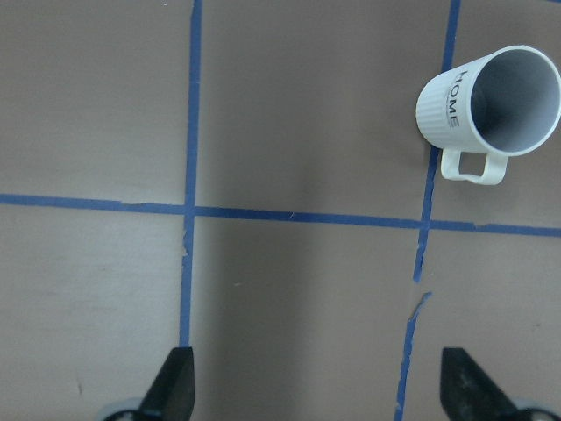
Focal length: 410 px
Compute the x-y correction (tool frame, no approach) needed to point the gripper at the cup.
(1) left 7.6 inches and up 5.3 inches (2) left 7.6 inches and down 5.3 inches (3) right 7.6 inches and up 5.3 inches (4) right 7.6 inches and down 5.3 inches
(3)
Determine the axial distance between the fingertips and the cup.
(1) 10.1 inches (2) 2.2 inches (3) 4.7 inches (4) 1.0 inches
(1)
